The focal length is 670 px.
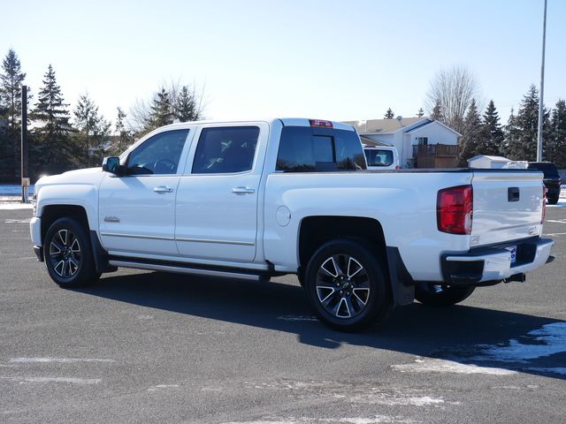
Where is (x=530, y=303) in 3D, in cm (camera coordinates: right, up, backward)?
(296, -110, -798)

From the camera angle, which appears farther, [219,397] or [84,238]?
[84,238]

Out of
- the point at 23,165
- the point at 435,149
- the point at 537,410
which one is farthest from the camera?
the point at 435,149

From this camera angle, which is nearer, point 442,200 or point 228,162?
point 442,200

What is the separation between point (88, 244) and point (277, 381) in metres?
4.33

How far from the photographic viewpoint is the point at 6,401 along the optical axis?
442cm

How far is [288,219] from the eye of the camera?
6648 mm

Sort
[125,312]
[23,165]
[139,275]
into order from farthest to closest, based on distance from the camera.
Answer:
[23,165] > [139,275] > [125,312]

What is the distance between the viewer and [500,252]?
5941mm

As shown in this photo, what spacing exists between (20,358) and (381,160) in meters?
15.9

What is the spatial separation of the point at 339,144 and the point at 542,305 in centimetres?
306

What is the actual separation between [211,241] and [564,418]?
4.08 meters

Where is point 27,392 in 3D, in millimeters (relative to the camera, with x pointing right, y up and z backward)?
(-1762, -1249, -4602)

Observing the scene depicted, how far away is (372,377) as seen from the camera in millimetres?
5016

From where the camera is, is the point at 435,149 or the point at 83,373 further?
the point at 435,149

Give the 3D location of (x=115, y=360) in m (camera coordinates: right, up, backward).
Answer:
(-1.35, -1.20, -5.39)

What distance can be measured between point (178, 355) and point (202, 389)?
0.96 metres

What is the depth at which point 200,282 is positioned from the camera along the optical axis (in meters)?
9.23

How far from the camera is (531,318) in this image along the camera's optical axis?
282 inches

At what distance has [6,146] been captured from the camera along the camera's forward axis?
53.5 metres

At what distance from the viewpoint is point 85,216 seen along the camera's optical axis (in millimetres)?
8594

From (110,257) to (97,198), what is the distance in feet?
2.48

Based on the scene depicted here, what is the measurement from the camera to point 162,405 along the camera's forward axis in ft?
14.3
